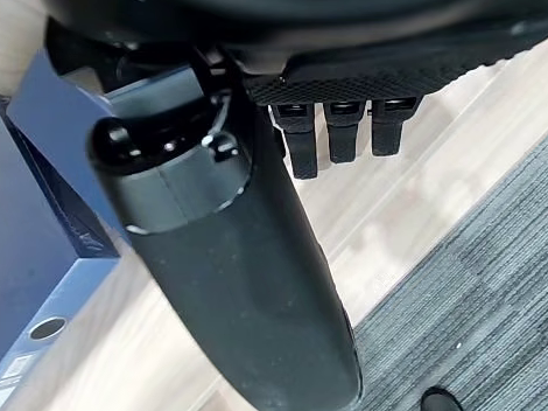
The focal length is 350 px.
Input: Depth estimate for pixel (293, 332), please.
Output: roughly 79mm
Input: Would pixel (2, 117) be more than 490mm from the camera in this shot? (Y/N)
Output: N
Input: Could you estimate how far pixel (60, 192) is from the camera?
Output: roughly 272mm
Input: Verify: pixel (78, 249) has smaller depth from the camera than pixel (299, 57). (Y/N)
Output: N
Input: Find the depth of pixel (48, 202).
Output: roughly 266mm
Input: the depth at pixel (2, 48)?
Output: roughly 281mm
